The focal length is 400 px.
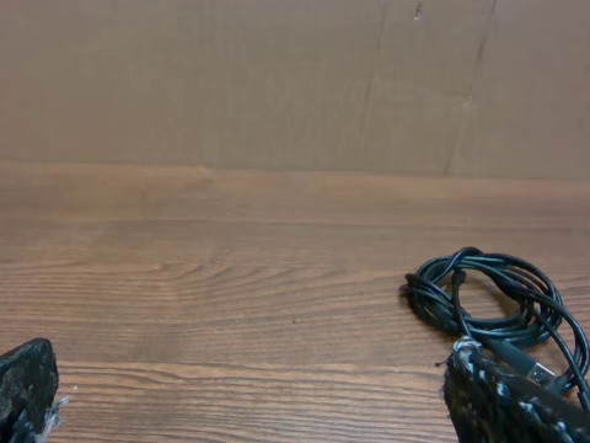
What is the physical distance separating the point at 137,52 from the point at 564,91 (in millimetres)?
609

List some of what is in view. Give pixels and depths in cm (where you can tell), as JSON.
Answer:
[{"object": "cables", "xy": [495, 302]}, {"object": "cardboard wall", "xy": [232, 86], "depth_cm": 55.8}]

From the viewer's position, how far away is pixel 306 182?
0.583m

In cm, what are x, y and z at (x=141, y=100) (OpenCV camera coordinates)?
(-21.9, -17.3, 55.2)

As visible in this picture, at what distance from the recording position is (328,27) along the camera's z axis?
0.535 metres

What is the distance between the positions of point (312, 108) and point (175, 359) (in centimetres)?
41.2

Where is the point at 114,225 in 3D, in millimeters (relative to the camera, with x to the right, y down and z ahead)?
(-207, 5, 442)

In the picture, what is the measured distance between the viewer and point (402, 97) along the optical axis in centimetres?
59.1

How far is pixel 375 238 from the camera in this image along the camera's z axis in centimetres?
46.8

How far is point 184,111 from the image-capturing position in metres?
0.566

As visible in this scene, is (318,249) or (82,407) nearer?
(82,407)

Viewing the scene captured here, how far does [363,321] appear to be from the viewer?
0.350 m

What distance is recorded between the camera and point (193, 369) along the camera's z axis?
0.941ft

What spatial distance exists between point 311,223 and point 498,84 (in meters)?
0.352

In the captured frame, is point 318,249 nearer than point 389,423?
No

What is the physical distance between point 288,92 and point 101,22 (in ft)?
0.870

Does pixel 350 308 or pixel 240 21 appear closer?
pixel 350 308

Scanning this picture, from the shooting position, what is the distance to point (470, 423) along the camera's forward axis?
8.9cm
